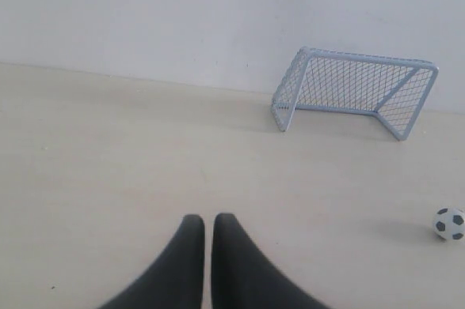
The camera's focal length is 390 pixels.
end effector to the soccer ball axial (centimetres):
25.5
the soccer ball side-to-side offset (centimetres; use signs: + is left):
-24.4
